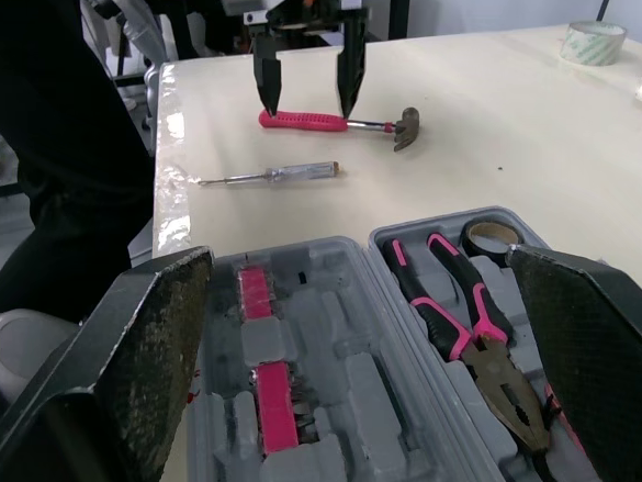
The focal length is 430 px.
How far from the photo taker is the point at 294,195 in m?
0.382

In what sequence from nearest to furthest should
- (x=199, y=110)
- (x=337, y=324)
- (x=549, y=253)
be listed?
(x=549, y=253) → (x=337, y=324) → (x=199, y=110)

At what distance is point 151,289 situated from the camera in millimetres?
69

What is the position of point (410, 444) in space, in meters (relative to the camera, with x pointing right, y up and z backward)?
(0.043, -0.097, -0.206)

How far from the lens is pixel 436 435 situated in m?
0.202

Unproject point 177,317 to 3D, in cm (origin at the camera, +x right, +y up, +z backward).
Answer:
(-2.6, -1.4, -7.8)

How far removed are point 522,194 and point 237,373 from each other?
0.918 feet

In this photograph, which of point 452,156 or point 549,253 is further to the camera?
point 452,156

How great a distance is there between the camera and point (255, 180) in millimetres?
406

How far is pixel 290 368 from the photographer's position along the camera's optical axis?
23.7 cm

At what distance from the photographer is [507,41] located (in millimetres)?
709

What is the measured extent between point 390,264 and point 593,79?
0.486 metres

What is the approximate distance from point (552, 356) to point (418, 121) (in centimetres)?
40.0

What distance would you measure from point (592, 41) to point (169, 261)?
70.8 centimetres

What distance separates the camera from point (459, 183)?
1.259ft

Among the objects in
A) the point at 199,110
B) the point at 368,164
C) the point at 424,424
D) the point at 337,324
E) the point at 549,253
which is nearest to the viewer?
the point at 549,253

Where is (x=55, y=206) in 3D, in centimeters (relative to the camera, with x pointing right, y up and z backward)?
(-49.8, 6.4, -80.0)

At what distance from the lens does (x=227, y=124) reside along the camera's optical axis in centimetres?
50.2

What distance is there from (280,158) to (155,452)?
38.4 centimetres

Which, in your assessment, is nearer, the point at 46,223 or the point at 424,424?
the point at 424,424

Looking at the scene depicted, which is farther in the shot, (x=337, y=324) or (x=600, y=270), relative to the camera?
(x=337, y=324)

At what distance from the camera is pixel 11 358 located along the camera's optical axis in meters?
0.343

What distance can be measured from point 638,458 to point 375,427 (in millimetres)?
160
